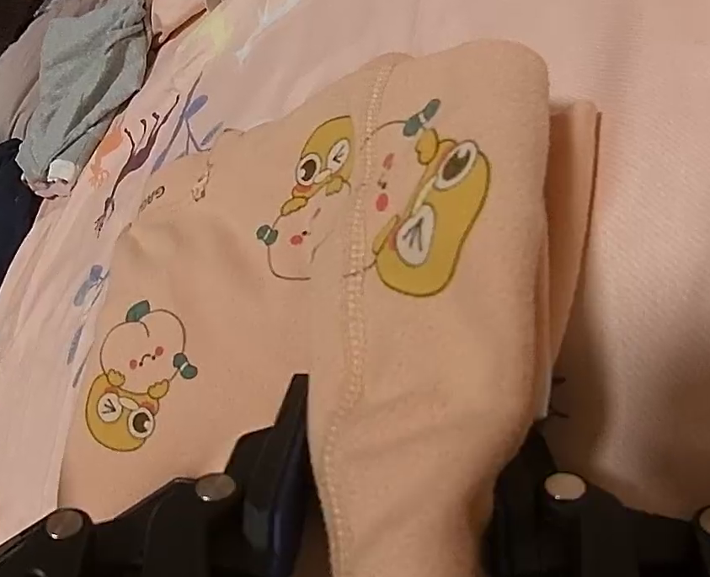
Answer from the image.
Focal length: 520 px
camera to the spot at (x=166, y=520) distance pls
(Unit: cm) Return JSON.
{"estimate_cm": 7.1}
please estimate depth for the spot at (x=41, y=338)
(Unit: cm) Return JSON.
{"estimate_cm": 37.2}
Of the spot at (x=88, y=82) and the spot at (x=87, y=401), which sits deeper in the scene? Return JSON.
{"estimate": "spot at (x=88, y=82)"}
